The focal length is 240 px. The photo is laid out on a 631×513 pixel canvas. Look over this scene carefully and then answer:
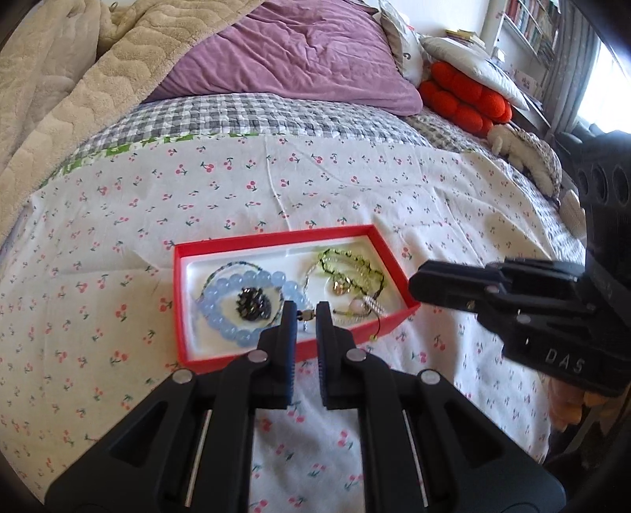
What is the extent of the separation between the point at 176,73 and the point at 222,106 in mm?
179

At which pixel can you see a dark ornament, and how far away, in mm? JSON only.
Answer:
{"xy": [251, 304], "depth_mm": 159}

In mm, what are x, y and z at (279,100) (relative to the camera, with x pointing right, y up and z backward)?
(-71, 323, -424)

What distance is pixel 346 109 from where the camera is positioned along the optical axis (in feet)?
1.559

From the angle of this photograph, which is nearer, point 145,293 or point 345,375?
point 345,375

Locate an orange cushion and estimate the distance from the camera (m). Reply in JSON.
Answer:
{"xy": [465, 98], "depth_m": 0.617}

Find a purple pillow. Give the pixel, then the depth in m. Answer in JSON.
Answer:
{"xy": [295, 59], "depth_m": 0.441}

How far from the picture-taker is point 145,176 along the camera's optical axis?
0.795 feet

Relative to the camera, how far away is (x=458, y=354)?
19.7 cm

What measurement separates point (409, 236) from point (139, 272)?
308 millimetres

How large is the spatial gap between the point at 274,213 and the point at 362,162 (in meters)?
0.190

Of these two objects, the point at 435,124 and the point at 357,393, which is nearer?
the point at 357,393

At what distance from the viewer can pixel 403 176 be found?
395 millimetres

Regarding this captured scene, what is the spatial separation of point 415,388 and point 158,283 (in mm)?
211

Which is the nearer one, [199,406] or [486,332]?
[199,406]

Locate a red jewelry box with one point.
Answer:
[224,361]

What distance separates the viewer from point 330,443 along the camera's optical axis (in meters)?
0.147

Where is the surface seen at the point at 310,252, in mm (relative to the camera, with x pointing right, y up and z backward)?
(-4, 4, -210)

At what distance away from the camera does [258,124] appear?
0.327 metres

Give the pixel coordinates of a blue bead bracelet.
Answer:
(232, 290)

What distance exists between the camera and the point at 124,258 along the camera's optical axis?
0.599 ft

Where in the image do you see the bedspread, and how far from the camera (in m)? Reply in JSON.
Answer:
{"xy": [117, 316], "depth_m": 0.155}

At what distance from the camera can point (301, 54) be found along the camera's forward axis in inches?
17.38
